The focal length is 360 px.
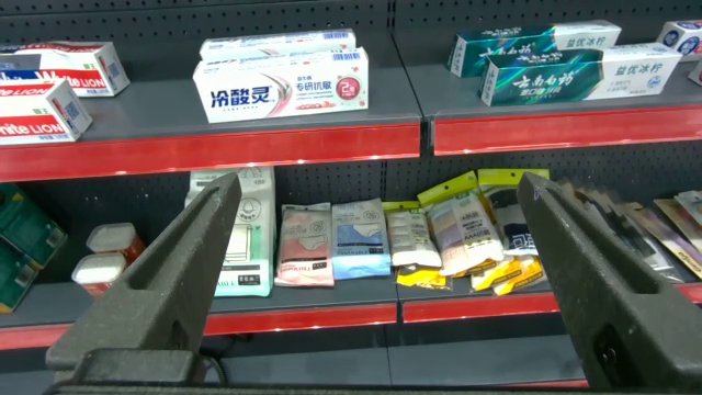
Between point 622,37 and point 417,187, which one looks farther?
point 417,187

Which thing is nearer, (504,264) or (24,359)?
(504,264)

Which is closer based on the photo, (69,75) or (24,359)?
(69,75)

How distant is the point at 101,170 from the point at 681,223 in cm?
116.9

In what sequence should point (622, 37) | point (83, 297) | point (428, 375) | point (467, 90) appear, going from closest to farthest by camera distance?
point (467, 90) < point (622, 37) < point (83, 297) < point (428, 375)

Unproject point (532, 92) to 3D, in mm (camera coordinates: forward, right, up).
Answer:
(416, 209, 119)

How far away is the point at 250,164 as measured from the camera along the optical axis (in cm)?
41.2

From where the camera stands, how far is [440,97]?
0.441 metres

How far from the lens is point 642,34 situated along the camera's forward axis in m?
0.602

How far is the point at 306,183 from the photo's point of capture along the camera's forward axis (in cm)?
83.3

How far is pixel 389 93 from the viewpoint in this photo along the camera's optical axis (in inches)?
17.82

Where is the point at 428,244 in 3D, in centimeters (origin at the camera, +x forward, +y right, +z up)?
(76.1, 16.3, -10.0)

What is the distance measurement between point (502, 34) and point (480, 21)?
0.199 metres

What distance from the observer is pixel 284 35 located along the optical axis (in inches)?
17.95

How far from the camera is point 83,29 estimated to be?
1.975 feet

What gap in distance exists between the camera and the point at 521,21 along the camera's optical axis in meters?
0.639

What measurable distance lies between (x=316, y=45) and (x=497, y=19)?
380mm

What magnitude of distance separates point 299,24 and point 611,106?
478 millimetres

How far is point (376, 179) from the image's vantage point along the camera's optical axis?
838 millimetres

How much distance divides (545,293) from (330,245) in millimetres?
430

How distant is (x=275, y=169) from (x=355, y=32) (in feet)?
1.095

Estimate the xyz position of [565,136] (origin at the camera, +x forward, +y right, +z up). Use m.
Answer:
(0.422, 0.251, 0.069)

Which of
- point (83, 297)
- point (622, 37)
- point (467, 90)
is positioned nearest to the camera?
point (467, 90)
